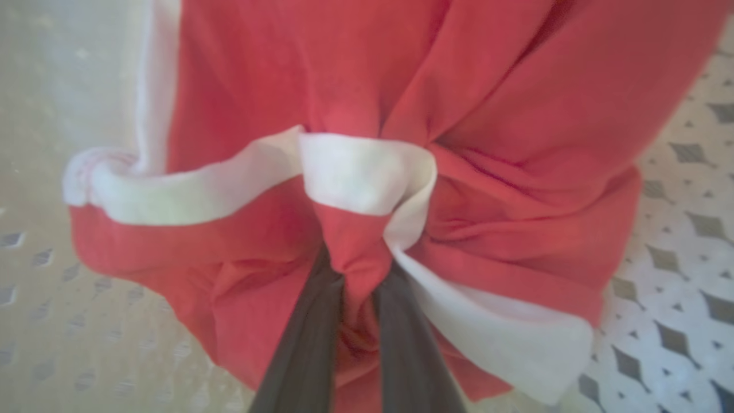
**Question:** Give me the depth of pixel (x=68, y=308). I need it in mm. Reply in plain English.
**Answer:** The z-distance from the camera to pixel (x=68, y=308) is 103mm.

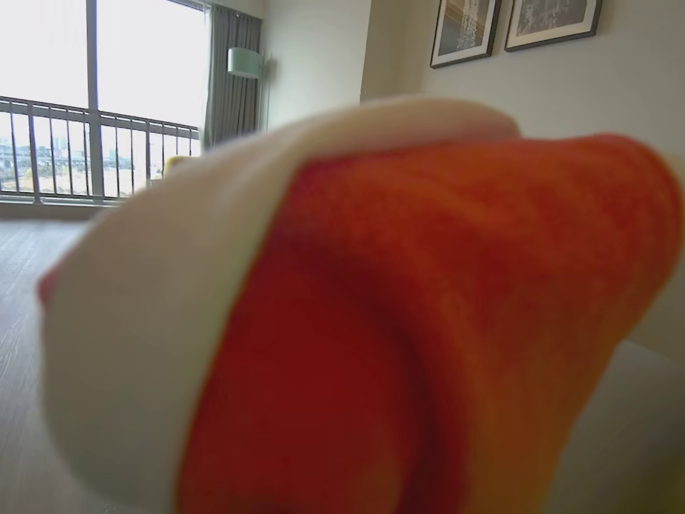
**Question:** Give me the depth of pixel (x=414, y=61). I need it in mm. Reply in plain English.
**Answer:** The z-distance from the camera to pixel (x=414, y=61) is 2149mm.

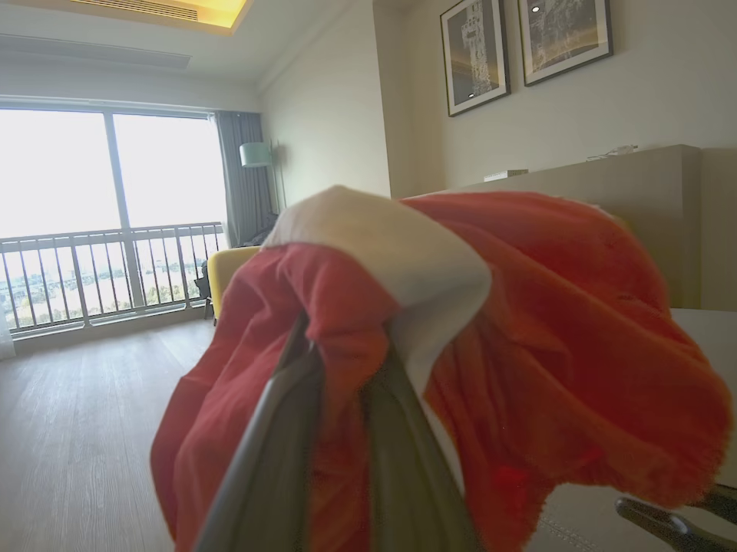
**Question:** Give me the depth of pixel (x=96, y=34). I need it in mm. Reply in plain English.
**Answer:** The z-distance from the camera to pixel (x=96, y=34) is 2508mm.

